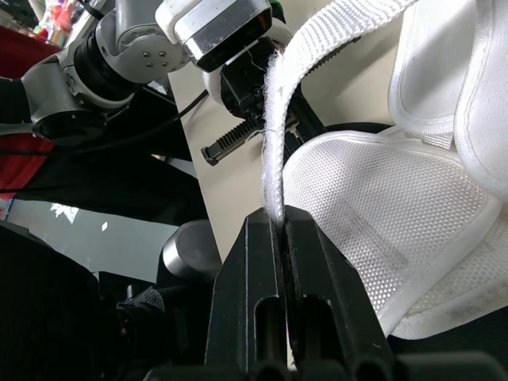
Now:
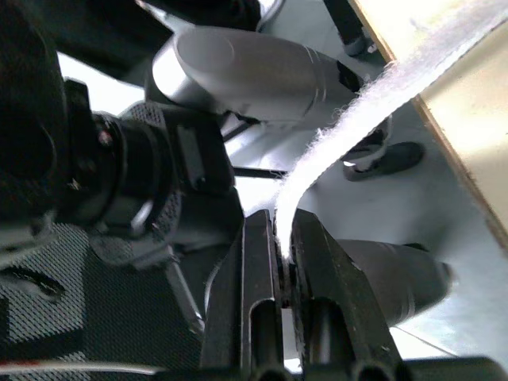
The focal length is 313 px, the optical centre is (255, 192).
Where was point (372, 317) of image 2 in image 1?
on the gripper
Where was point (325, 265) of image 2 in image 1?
on the gripper
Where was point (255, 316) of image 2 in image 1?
on the gripper
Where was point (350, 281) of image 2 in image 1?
on the gripper
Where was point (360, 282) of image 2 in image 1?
on the gripper
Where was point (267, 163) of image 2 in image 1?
hidden
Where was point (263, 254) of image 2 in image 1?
on the gripper
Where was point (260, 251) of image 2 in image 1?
on the gripper
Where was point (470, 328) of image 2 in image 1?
out of view
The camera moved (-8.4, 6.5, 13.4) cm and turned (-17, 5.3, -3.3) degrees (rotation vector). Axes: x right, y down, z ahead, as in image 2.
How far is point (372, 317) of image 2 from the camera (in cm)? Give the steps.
In image 1: it moves with the camera, so can't triangulate
Depth ≈ 6.4 cm
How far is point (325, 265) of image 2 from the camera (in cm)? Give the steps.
In image 1: it moves with the camera, so can't triangulate
Depth ≈ 7.2 cm
